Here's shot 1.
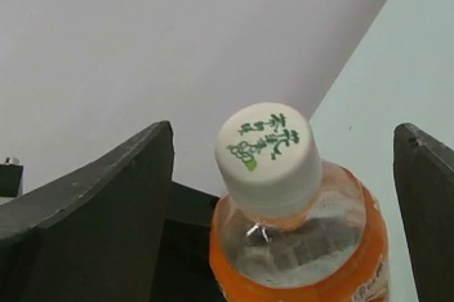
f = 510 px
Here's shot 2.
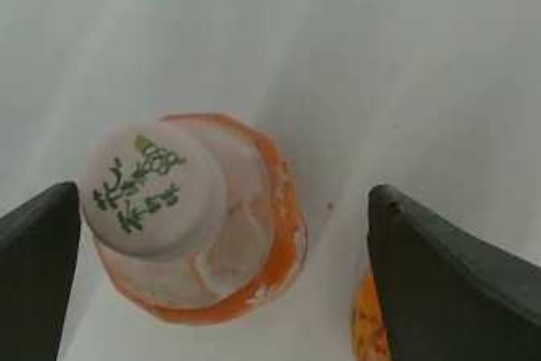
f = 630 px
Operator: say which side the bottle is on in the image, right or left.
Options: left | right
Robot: left
